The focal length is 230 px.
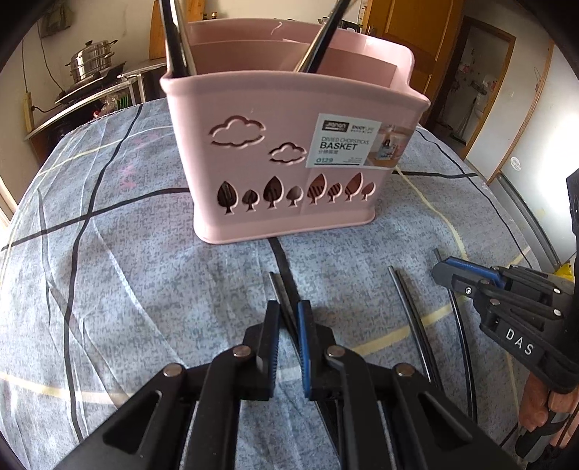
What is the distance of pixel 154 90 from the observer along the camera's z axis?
0.918m

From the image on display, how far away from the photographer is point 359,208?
0.168 meters

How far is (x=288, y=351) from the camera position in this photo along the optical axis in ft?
0.361

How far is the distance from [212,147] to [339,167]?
0.073 m

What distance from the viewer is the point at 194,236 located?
5.94 inches

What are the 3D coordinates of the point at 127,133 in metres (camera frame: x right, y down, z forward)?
(-0.232, -0.152, 0.240)

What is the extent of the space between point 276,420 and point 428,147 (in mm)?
407

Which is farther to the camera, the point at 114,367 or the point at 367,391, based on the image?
the point at 114,367

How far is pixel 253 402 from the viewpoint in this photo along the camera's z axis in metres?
0.090

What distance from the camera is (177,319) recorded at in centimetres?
11.1

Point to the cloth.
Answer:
(107, 291)

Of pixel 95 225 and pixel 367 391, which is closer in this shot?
pixel 367 391

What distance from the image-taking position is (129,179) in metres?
0.177

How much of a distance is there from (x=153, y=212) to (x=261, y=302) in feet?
0.370

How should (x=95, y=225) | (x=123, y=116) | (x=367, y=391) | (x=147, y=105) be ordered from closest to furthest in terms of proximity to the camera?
1. (x=367, y=391)
2. (x=95, y=225)
3. (x=123, y=116)
4. (x=147, y=105)

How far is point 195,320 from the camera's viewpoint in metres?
0.113

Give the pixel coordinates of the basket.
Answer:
(290,152)

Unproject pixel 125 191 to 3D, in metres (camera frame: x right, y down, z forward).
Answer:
(-0.152, -0.043, 0.167)

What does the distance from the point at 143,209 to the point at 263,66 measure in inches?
5.48
